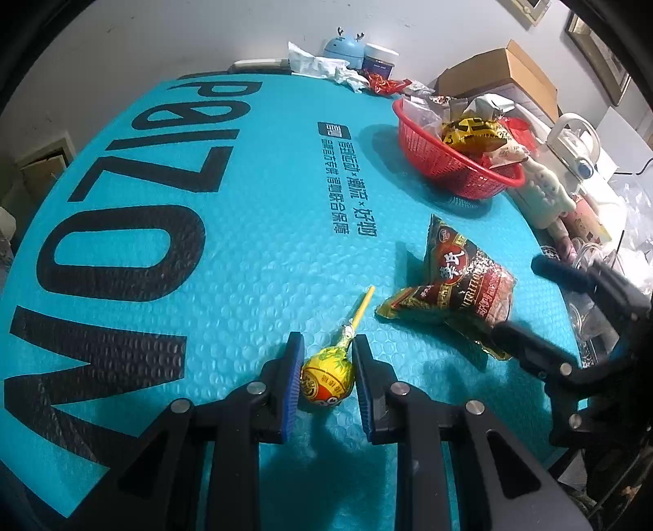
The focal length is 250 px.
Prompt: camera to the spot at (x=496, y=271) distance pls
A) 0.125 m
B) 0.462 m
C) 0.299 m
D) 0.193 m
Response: A

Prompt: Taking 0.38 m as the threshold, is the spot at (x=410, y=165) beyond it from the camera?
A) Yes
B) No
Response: B

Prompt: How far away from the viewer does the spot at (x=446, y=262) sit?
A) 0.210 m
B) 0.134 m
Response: B

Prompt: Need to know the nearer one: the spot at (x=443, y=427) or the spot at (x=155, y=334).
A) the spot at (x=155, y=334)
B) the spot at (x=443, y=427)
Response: B

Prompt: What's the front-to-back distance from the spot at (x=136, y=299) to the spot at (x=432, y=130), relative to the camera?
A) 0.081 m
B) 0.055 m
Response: A

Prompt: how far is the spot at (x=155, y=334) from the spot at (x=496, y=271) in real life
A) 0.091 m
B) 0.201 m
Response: B

